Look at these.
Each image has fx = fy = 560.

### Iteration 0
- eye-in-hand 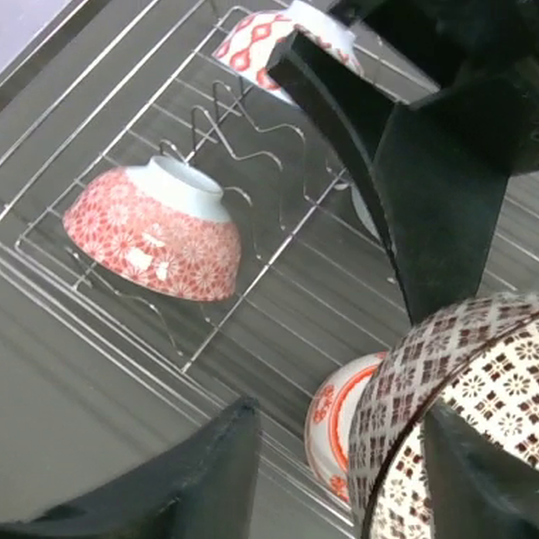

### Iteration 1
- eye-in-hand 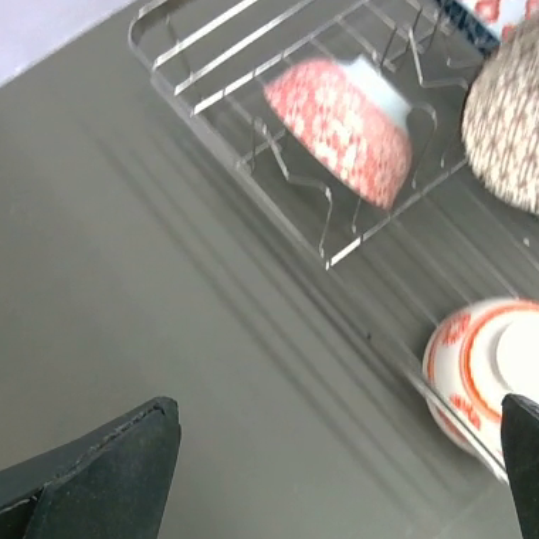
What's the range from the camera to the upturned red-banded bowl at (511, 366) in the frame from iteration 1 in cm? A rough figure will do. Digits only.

33

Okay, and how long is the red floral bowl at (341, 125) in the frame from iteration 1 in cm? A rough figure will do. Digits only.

10

